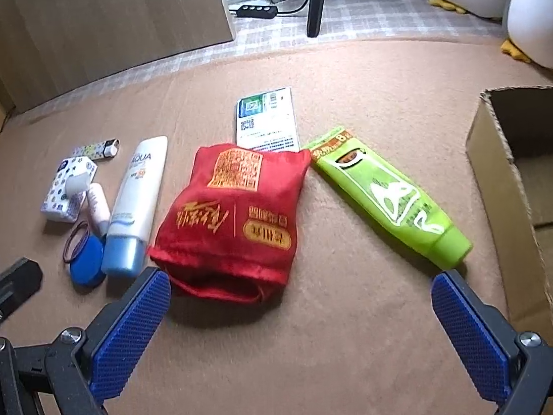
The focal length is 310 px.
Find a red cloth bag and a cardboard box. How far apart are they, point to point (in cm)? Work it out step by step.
Red cloth bag: at (226, 241), depth ≈ 19.4 cm
Cardboard box: at (543, 188), depth ≈ 20.2 cm
Difference in the image plane ≈ 25.3 cm
Depth difference = 20.2 - 19.4 = 0.8 cm
Straight-line distance = √(difference in the image plane² + depth difference²) = √(25.3² + 0.8²) = 25.3 cm
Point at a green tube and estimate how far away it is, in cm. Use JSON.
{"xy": [369, 179], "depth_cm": 23.1}
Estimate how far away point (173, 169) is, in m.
0.290
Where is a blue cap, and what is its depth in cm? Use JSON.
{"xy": [125, 252], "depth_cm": 22.0}
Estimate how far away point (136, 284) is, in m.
0.093
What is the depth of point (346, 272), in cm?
21.0
